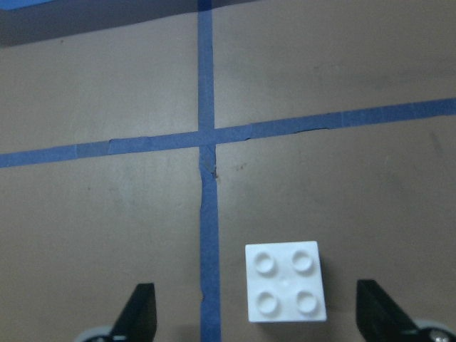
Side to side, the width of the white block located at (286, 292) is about 31 mm.
